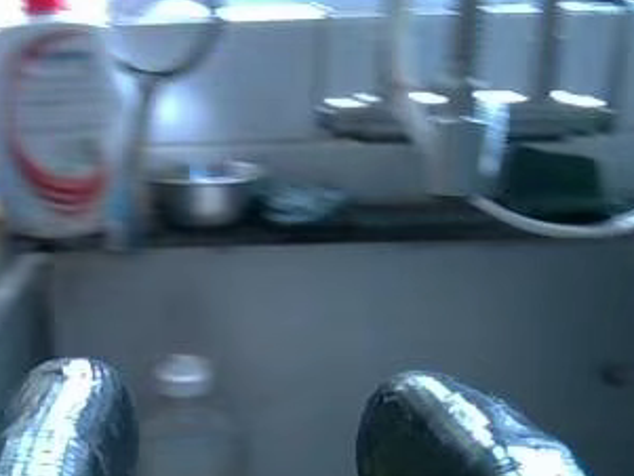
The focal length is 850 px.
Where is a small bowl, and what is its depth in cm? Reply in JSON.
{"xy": [201, 196], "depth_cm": 54.3}
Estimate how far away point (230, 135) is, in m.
0.580
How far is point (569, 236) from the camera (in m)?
0.527
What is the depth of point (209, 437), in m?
0.525
